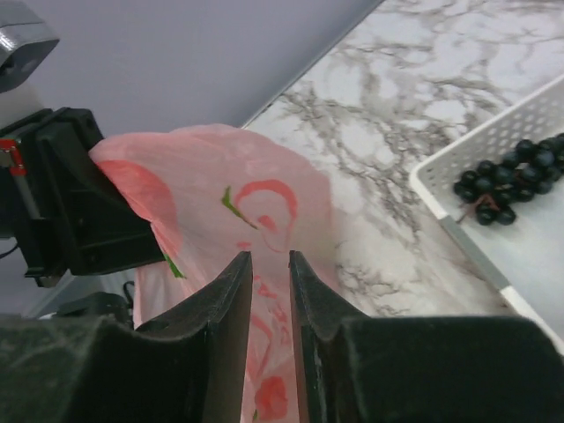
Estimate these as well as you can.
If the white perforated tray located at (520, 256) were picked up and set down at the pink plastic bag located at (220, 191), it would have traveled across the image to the left.
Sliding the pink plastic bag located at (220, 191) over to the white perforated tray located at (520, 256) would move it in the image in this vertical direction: down.
